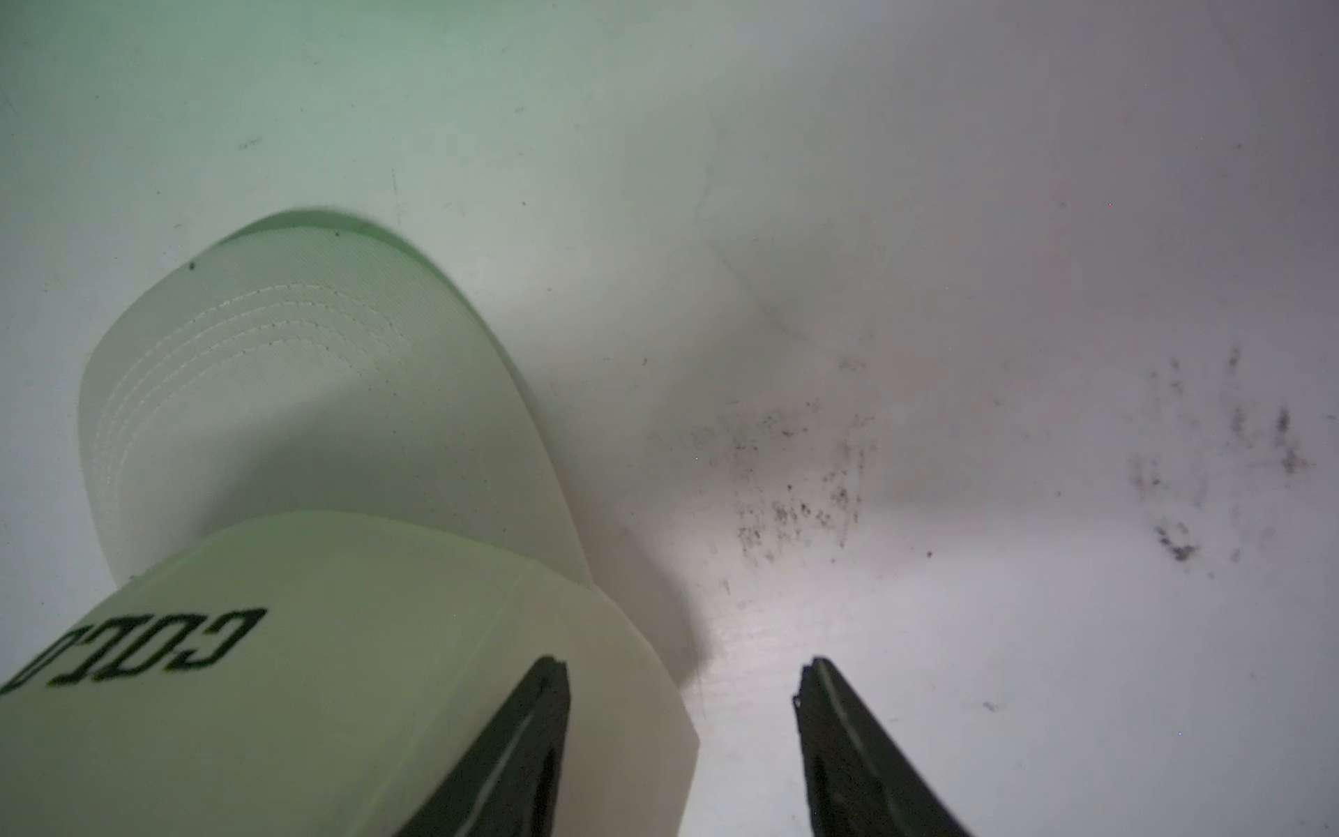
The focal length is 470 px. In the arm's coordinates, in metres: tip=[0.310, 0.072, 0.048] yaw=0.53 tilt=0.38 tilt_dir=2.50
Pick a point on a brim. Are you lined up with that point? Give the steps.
Brim: at (300, 379)
Spot straight below the gripper: (700, 581)
Offset right in the image ≈ -0.133 m
Offset up in the image ≈ 0.055 m
Image right, in the arm's axes = (cos(yaw), sin(yaw)) = (cos(0.53), sin(0.53)) = (0.863, 0.506)
Image up, in the arm's axes = (-sin(yaw), cos(yaw)) = (-0.506, 0.863)
Move = offset right × image right + offset up × image up = -0.133 × (0.863, 0.506) + 0.055 × (-0.506, 0.863) = (-0.143, -0.020) m
New position = tip + move = (0.310, 0.072) + (-0.143, -0.020) = (0.167, 0.052) m
Length of the move = √((-0.143)² + (-0.020)²) = 0.144 m
Lined up (within 0.02 m)? 0.144 ≥ 0.02, so no
